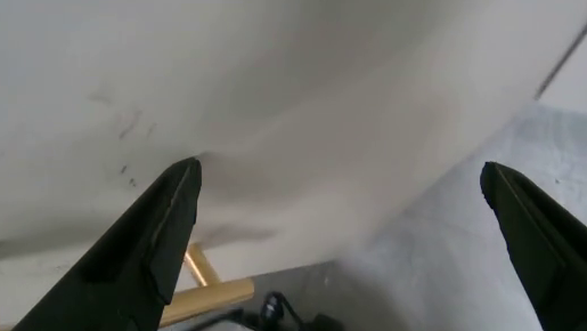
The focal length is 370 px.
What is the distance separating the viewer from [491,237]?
0.665m

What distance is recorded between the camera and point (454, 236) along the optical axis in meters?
0.688

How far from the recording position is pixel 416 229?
71.5 cm

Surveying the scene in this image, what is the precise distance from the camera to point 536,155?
669 mm

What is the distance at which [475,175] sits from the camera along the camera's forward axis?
2.300 ft

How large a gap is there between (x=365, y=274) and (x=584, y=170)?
445mm

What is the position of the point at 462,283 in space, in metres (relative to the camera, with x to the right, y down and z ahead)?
(0.314, 0.220, 0.666)

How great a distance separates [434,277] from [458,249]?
0.231 feet

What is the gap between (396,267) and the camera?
71.4 centimetres

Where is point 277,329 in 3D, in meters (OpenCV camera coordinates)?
(-0.023, 0.240, 0.540)

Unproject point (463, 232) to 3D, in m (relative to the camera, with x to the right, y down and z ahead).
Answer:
(0.323, 0.127, 0.684)

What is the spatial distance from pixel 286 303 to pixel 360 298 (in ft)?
0.700

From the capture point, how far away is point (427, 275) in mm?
690

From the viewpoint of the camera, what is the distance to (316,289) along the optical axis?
762 millimetres

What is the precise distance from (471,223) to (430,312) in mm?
185

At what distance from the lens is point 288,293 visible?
0.780 m
